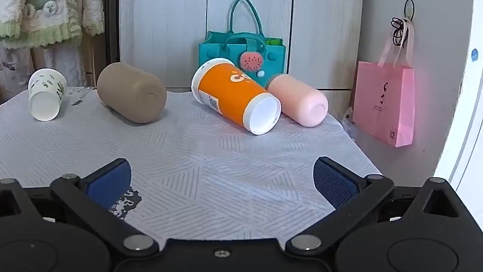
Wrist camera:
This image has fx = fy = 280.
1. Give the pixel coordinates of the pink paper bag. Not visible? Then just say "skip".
(385, 103)
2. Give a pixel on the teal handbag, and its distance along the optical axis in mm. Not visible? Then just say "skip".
(244, 55), 931 millimetres
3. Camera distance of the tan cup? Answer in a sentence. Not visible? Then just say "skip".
Measured from the camera, the tan cup is 377 millimetres away.
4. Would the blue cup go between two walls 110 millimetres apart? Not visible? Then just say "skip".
skip
